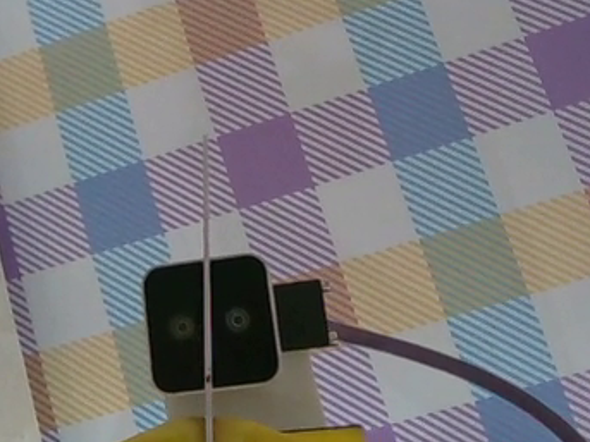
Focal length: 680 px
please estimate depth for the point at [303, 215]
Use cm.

Roughly 76.4 cm.

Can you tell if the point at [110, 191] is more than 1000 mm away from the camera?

No.

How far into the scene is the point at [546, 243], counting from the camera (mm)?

The point at [546, 243] sits about 754 mm away.

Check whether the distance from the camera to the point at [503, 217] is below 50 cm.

No.

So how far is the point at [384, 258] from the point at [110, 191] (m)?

roughly 0.319 m

